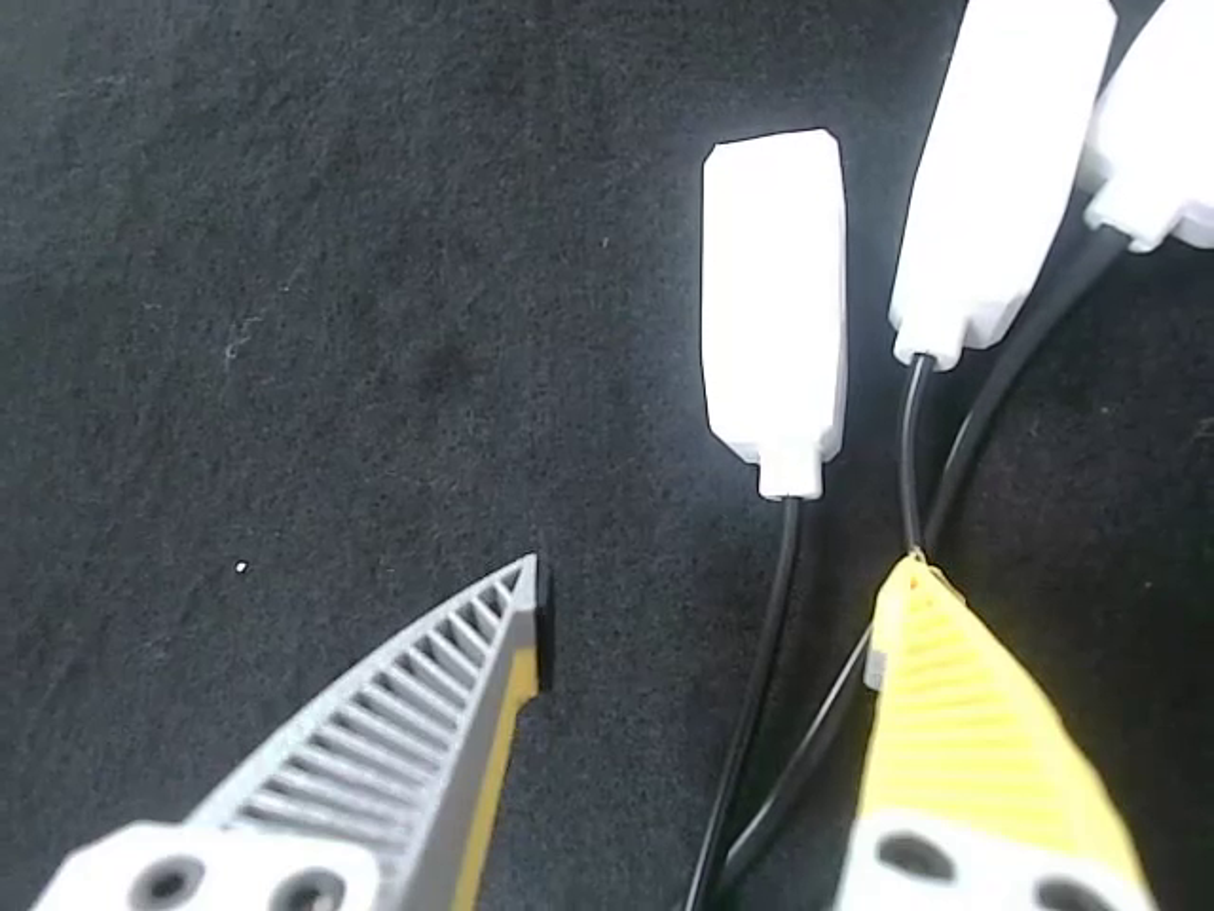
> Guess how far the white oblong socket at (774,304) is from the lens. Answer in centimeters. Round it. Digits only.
14
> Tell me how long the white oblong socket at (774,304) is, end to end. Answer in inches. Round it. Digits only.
2
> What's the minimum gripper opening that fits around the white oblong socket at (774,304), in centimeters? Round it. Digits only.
2
